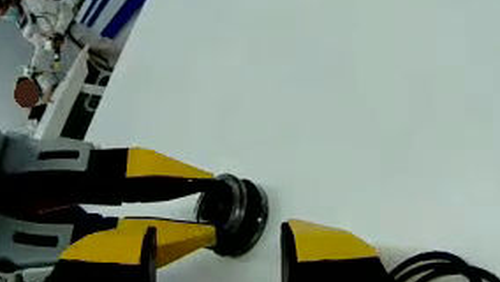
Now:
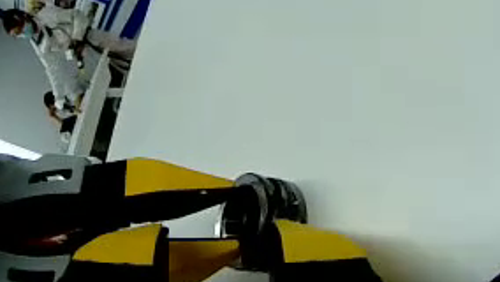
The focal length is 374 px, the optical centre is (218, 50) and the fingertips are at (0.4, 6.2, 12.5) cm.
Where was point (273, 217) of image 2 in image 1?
[245, 212]
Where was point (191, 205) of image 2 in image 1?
[177, 190]
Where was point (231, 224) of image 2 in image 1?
[208, 211]
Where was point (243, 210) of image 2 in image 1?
[219, 200]
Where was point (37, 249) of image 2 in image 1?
[42, 217]
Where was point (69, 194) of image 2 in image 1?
[75, 171]
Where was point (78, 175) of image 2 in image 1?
[84, 156]
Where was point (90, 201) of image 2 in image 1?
[93, 179]
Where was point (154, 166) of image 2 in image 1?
[150, 155]
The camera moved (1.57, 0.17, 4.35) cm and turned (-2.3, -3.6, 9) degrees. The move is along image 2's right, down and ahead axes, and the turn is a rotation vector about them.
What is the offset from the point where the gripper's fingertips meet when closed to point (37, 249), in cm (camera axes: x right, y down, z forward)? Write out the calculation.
Same point in image 1: (42, 217)
Lens distortion: too large to triangulate
Depth ≈ 14.1 cm
Right of the camera ≈ -8.4 cm
Down from the camera ≈ 9.3 cm
Offset = (right, down, depth) − fingertips = (-8.4, 9.3, 14.1) − (0.4, 6.2, 12.5) = (-8.8, 3.1, 1.6) cm
Would closing now pinch that exact spot? no
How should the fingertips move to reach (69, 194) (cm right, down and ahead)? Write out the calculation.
Same point in image 1: (75, 171)
Lens distortion: too large to triangulate
Depth ≈ 14.9 cm
Right of the camera ≈ -6.7 cm
Down from the camera ≈ 6.5 cm
Offset = (right, down, depth) − fingertips = (-6.7, 6.5, 14.9) − (0.4, 6.2, 12.5) = (-7.1, 0.3, 2.4) cm
Would closing now pinch that exact spot? no
